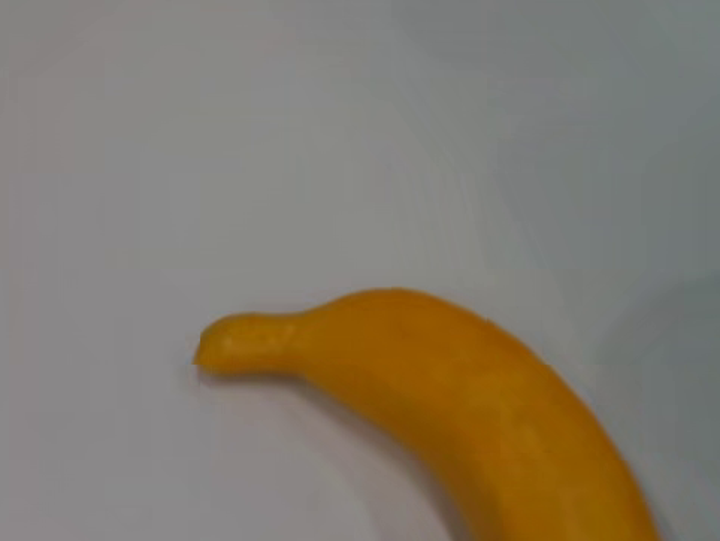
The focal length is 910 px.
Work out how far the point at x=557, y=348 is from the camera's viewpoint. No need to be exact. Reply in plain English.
In camera coordinates, the point at x=557, y=348 has a depth of 25 centimetres.
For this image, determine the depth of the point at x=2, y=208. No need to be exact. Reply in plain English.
From the viewpoint of this photo, the point at x=2, y=208 is 26 centimetres away.
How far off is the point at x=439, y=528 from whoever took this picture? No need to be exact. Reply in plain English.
The picture puts the point at x=439, y=528 at a depth of 21 centimetres.
